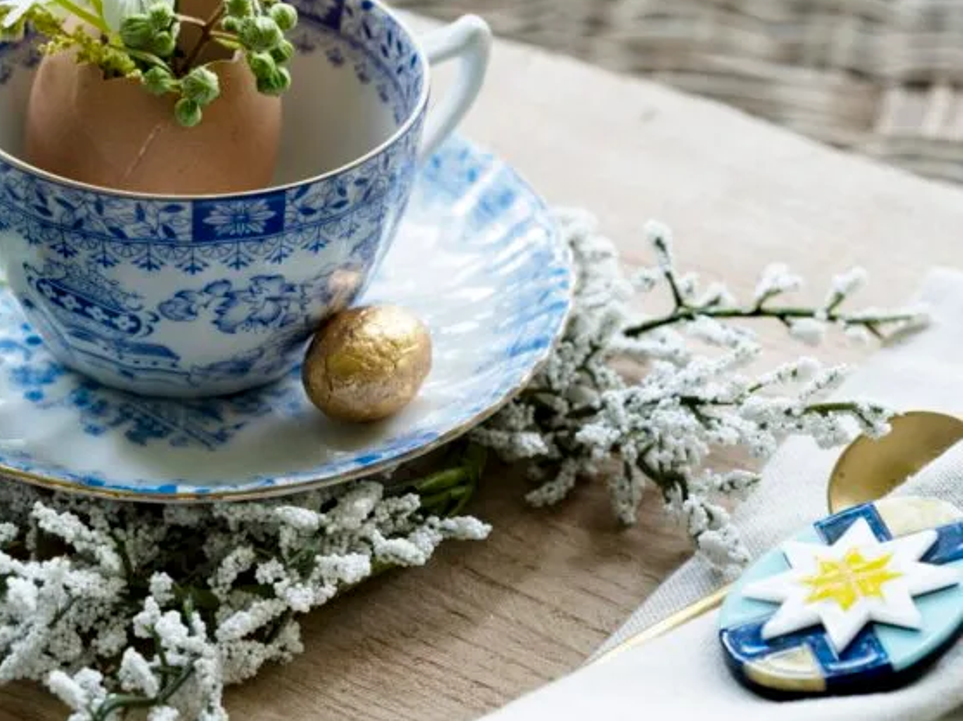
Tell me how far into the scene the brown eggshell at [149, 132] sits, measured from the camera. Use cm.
The brown eggshell at [149, 132] sits about 58.7 centimeters away.

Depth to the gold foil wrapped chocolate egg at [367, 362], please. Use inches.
Around 23.6 inches.

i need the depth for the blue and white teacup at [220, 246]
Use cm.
It's about 58.5 centimeters away.

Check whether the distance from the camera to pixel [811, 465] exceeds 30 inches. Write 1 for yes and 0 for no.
0

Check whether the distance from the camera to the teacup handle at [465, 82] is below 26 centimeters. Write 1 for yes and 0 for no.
0

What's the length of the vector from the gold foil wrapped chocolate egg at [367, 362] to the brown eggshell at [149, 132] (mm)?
Approximately 59 millimeters.

